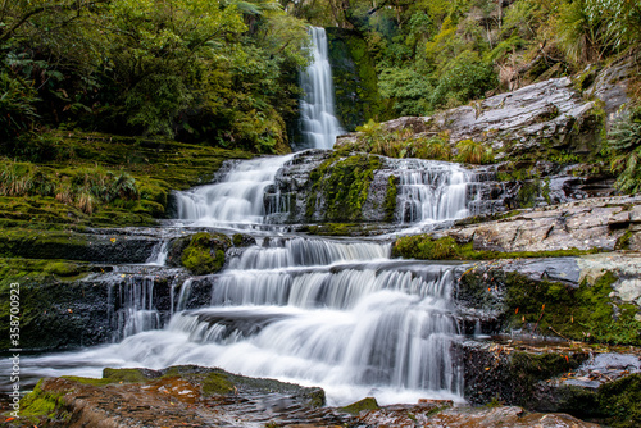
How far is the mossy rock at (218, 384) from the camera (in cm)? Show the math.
Opposite edges: (201, 385), (234, 385)
Real span ≈ 29.8 cm
Apparent span = 234 - 201 = 33 px
Focal length ≈ 360 px
Depth = focal length × real span / apparent span = 360 × 29.8 / 33 = 325.1 cm
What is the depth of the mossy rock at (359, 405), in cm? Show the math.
Opposite edges: (340, 410), (377, 401)
Real span ≈ 32.3 cm
Apparent span = √((377 - 340)² + (410 - 401)²) = 38 px
Depth = focal length × real span / apparent span = 360 × 32.3 / 38 = 306.0 cm
